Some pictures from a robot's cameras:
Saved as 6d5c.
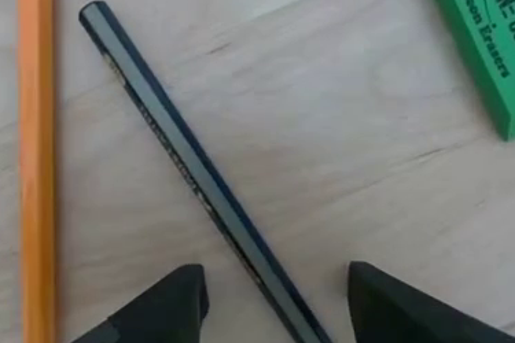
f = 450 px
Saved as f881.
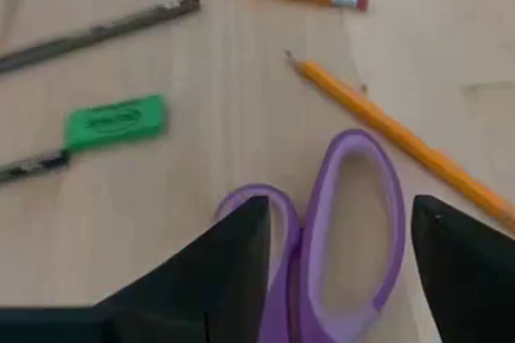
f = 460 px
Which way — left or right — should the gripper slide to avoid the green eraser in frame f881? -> right
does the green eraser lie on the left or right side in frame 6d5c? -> right
